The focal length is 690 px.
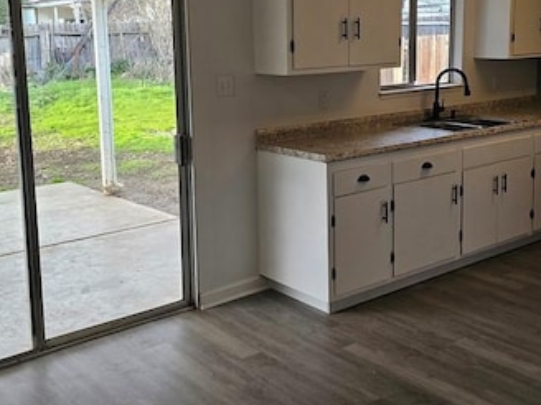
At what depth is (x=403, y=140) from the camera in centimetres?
398

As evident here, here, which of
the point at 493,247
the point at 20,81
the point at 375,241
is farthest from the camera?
the point at 493,247

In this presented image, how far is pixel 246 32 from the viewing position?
3866mm

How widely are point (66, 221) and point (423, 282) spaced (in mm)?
2155

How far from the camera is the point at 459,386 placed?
10.1ft

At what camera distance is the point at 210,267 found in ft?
13.1

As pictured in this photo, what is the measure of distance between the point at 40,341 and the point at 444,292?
2.28 meters

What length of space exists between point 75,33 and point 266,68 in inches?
42.4

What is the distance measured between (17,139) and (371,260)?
199 cm

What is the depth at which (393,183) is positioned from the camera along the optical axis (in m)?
3.89

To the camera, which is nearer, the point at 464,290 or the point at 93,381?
the point at 93,381

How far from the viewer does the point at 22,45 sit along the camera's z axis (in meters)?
3.16

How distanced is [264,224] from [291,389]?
1.23 m

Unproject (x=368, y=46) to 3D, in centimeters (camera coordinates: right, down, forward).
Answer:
(60, -95, 411)

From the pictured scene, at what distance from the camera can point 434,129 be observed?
14.7ft

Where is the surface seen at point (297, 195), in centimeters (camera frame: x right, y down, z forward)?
(15, -5, 384)

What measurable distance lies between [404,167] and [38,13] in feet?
6.99

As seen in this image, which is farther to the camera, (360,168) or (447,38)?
(447,38)

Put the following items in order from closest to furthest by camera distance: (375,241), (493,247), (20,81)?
(20,81), (375,241), (493,247)

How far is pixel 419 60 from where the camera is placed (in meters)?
4.93

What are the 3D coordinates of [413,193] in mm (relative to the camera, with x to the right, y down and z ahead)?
(835, -56, 4010)

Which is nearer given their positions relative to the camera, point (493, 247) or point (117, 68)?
point (117, 68)

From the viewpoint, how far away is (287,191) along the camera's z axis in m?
3.90
